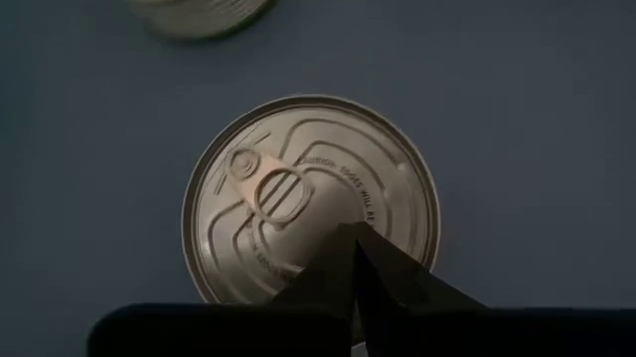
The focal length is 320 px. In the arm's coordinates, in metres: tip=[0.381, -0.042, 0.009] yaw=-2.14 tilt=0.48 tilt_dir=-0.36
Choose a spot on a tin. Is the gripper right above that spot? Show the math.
Tin: at (310, 198)
Where the gripper would land: (352, 232)
Error right in the picture ≈ -0.014 m
Error up in the picture ≈ 0.012 m
Picture right, in the arm's axes = (cos(yaw), sin(yaw)) = (cos(-2.14), sin(-2.14)) = (-0.539, -0.842)
Picture up, in the arm's axes = (-sin(yaw), cos(yaw)) = (0.842, -0.539)
Move = error right * picture right + error up * picture up = -0.014 * (-0.539, -0.842) + 0.012 * (0.842, -0.539) = (0.018, 0.005) m
Target = tip + move = (0.381, -0.042) + (0.018, 0.005) = (0.399, -0.037) m
Length of the move = sqrt(0.018^2 + 0.005^2) = 0.019 m
Lined up (within 0.02 m)? 0.019 < 0.02, so yes
